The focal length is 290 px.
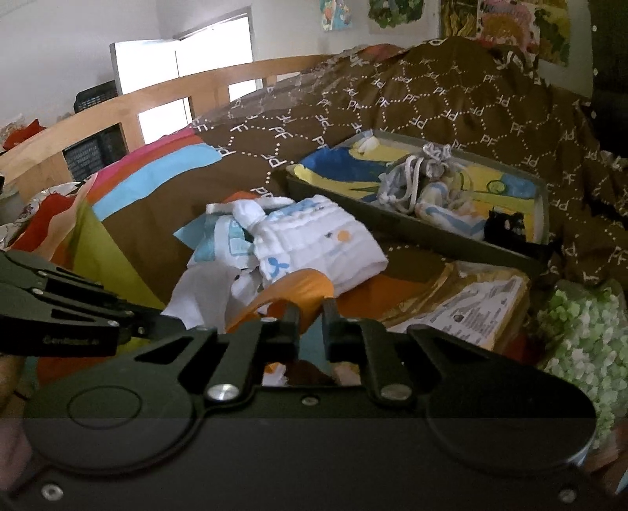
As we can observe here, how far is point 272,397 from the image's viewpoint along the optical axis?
5.5cm

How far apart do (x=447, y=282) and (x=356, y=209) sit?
5.89 inches

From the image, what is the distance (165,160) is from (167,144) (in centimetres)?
4.7

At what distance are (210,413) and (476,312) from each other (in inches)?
7.65

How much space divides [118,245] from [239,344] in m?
0.300

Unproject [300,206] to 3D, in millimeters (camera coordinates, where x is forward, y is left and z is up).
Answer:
(320, 16, 39)

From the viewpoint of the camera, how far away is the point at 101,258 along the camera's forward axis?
10.81 inches

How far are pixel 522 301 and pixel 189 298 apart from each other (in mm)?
268

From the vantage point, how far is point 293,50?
4.286 ft

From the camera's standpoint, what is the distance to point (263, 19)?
4.213ft

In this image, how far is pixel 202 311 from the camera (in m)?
0.210

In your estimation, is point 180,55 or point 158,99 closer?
point 158,99

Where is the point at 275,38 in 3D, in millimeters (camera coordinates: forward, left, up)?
(1322, 219, 1119)

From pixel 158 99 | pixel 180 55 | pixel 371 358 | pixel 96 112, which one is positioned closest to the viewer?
pixel 371 358

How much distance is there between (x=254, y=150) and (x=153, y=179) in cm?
16.9

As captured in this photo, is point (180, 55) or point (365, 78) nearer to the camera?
point (365, 78)

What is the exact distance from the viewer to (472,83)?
537 mm

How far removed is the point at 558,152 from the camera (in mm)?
415

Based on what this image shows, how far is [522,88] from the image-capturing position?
1.591ft

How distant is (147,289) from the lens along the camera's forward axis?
26.2 cm

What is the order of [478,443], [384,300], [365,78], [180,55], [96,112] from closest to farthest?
[478,443], [384,300], [96,112], [365,78], [180,55]

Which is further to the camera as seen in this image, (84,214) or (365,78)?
(365,78)

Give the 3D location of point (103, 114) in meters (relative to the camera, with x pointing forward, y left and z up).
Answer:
(0.450, 0.445, 0.267)
